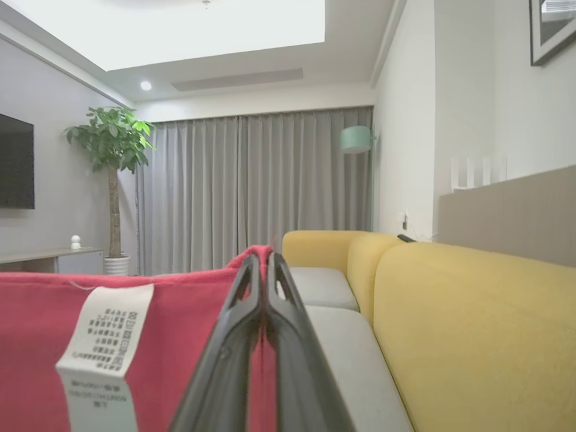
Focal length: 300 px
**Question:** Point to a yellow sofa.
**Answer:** [477, 312]

